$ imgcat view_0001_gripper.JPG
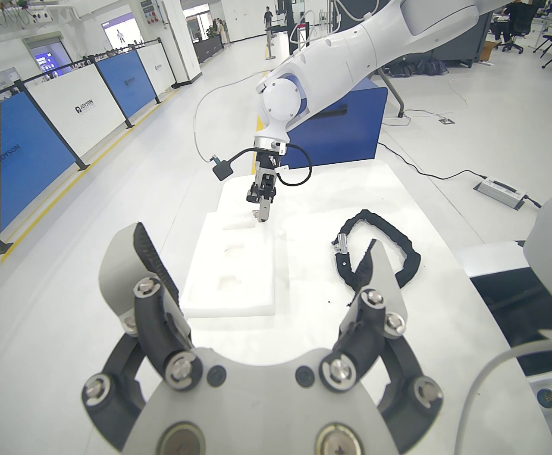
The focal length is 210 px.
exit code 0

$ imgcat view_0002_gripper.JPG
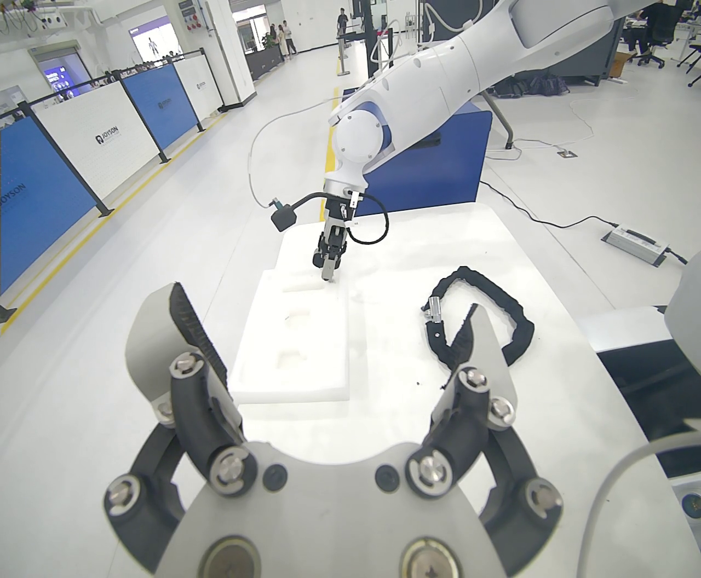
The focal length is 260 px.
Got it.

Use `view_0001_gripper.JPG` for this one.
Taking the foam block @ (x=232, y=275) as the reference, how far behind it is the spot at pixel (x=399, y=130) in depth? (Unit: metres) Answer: 1.58
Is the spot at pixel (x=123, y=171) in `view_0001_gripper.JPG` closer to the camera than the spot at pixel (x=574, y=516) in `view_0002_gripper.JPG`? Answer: Nope.
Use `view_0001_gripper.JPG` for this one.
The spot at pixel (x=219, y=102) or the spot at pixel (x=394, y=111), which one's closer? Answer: spot at pixel (x=394, y=111)
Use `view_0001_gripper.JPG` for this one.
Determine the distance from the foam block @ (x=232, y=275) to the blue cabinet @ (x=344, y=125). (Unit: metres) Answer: 0.65
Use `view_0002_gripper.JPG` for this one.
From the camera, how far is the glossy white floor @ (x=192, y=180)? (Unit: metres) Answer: 2.95
